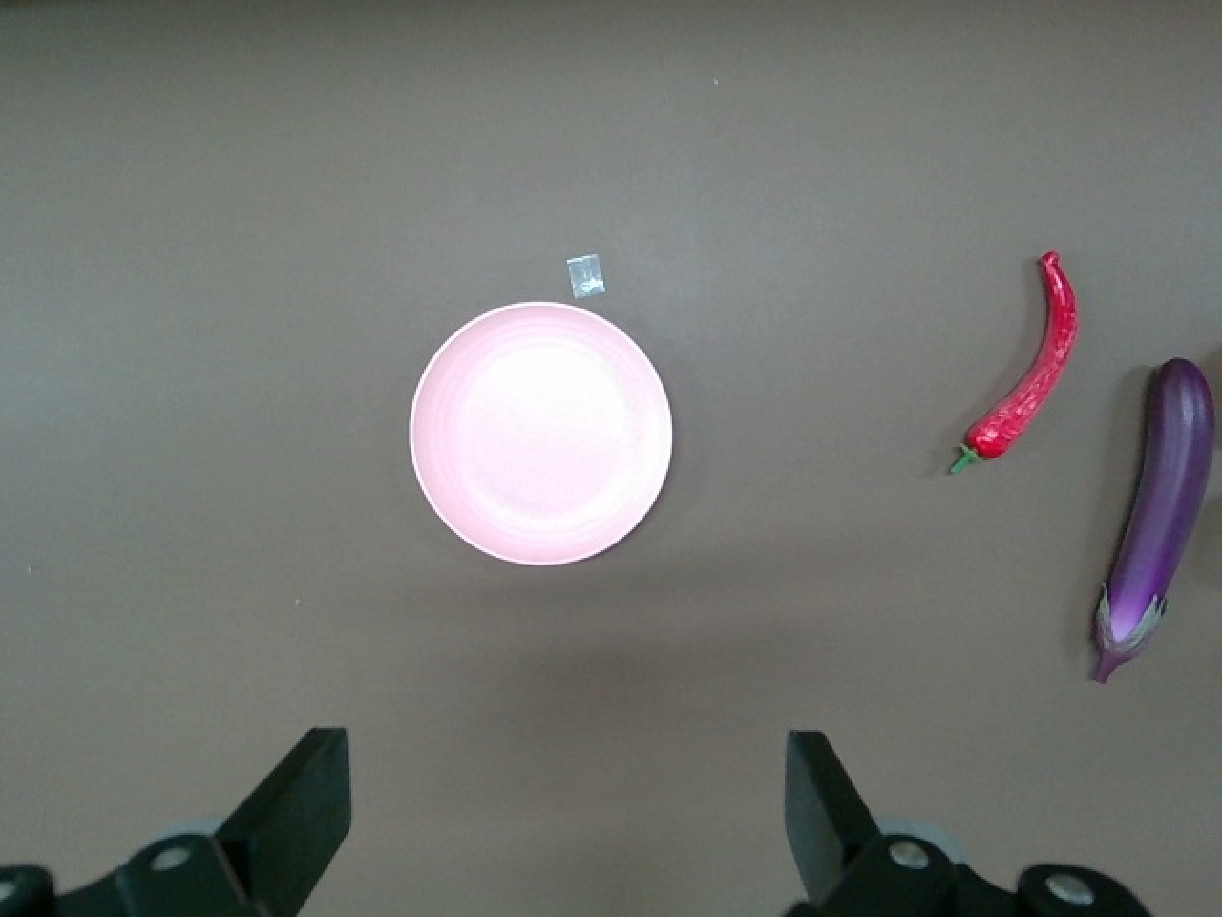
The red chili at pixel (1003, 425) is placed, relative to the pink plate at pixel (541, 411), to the right in this shot.
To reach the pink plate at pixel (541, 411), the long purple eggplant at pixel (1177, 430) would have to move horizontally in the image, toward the left.
